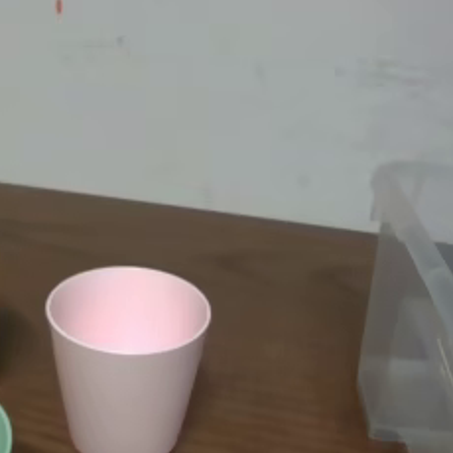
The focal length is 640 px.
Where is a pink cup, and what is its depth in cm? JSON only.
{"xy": [127, 314], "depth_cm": 34.2}
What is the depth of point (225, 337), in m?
0.442
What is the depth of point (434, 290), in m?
0.242
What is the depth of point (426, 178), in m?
0.357
